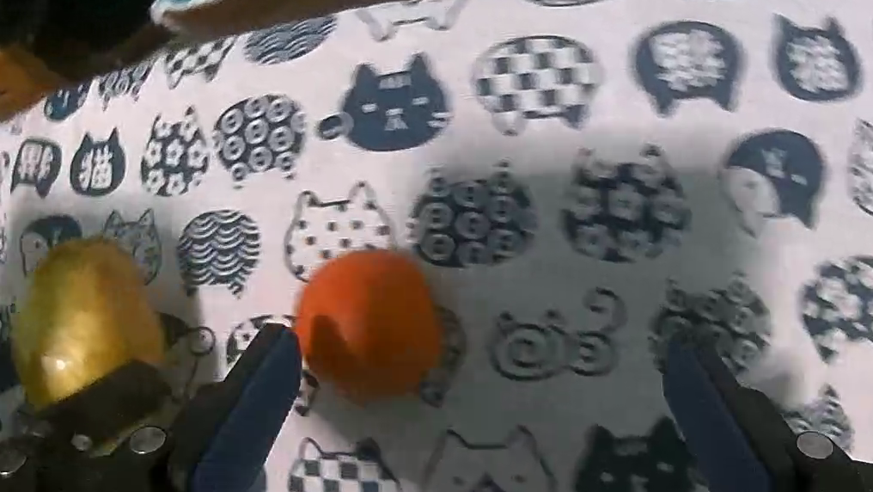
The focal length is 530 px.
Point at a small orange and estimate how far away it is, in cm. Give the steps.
Position in the image: (365, 312)
Endpoints: (346, 254), (387, 398)
Apparent size = sqrt((387 - 346)^2 + (398 - 254)^2) = 150 px
Real size: about 4.1 cm
Depth = focal length * real size / apparent size = 530 * 4.1 / 150 = 14.5 cm
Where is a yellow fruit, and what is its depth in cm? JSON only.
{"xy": [83, 320], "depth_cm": 12.8}
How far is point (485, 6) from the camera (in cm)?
18.4
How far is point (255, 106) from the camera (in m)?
0.192
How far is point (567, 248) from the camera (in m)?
0.169
